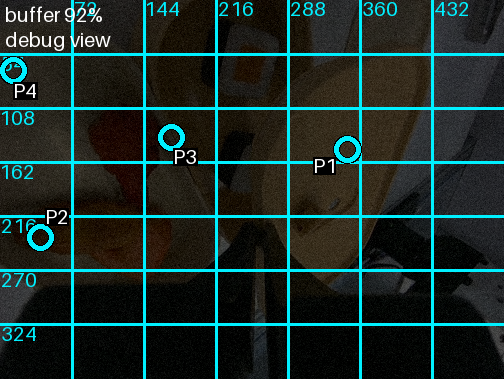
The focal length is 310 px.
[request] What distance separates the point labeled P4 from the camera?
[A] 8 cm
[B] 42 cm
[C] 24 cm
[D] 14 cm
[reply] [D] 14 cm
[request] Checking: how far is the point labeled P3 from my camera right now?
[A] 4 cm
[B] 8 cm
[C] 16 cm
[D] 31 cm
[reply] [C] 16 cm
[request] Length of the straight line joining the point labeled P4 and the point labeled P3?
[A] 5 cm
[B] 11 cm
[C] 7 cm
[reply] [C] 7 cm
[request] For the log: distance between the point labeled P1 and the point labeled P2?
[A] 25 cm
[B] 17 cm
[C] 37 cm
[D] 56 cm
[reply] [B] 17 cm
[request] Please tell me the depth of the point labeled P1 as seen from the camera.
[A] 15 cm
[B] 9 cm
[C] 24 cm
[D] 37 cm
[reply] [A] 15 cm
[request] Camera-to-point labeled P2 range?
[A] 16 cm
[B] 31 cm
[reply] [A] 16 cm
